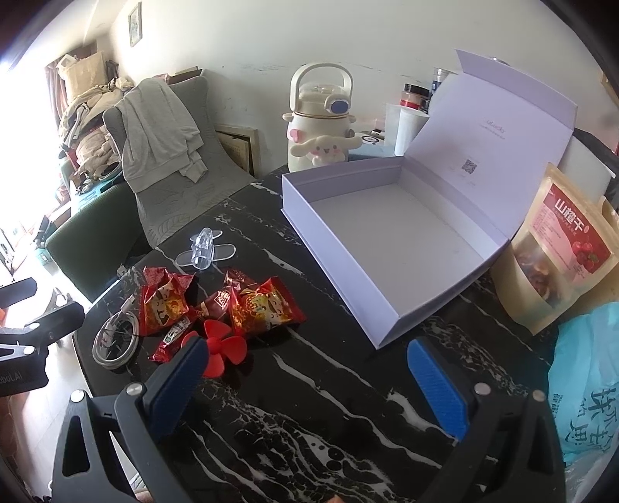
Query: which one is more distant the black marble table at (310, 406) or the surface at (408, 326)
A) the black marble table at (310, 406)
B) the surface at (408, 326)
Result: B
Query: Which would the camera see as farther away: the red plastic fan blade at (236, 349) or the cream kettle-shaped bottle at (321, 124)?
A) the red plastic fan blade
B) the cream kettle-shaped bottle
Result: B
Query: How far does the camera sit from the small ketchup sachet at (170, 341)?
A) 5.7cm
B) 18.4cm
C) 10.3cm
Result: B
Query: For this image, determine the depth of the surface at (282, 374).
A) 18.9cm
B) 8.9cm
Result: A
